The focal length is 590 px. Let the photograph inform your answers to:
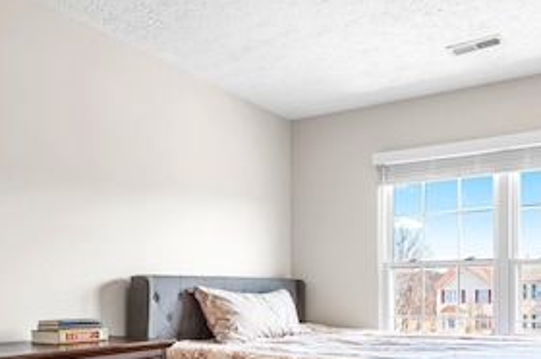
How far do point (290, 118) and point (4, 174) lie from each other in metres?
2.50

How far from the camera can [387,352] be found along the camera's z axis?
2718 millimetres

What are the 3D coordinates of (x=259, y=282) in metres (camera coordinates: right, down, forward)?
(-0.07, 0.71, 3.99)

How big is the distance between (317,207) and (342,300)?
29.1 inches

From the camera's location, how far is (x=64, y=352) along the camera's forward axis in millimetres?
2155

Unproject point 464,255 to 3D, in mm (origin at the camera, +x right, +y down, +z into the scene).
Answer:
(1314, 519, 3910)

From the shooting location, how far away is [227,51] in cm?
349

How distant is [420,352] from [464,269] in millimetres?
1373

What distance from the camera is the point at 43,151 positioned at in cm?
287

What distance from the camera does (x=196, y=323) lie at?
134 inches

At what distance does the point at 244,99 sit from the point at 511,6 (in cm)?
195

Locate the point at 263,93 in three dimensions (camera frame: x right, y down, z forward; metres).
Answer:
(-0.04, -0.56, 4.20)

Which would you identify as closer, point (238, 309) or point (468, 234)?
point (238, 309)

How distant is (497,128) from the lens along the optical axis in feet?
12.6

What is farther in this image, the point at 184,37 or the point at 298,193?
the point at 298,193

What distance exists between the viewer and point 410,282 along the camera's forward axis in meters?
4.11

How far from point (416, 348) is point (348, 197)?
1.72 metres

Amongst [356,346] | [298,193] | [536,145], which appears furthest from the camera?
[298,193]

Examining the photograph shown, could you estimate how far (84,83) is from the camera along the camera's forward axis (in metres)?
3.12

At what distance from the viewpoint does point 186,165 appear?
370 centimetres

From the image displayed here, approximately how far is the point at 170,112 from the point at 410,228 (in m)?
1.83

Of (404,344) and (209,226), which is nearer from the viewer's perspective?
(404,344)

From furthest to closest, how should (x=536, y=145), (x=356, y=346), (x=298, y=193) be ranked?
(x=298, y=193) > (x=536, y=145) > (x=356, y=346)
